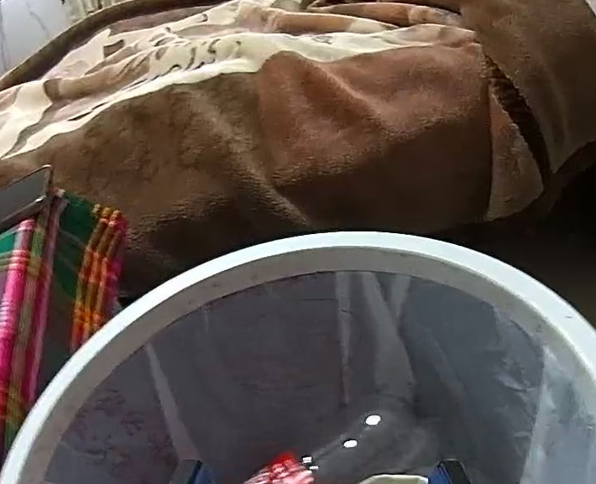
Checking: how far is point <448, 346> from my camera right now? 22.6 centimetres
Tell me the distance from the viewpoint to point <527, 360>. 18.5 centimetres
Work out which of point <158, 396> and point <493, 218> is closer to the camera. Point <158, 396>
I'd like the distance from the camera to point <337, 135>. 60.6 centimetres
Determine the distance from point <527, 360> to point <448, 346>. 4.6 centimetres
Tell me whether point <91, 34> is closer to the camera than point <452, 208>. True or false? False
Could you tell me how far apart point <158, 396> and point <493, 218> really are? 53.0 centimetres
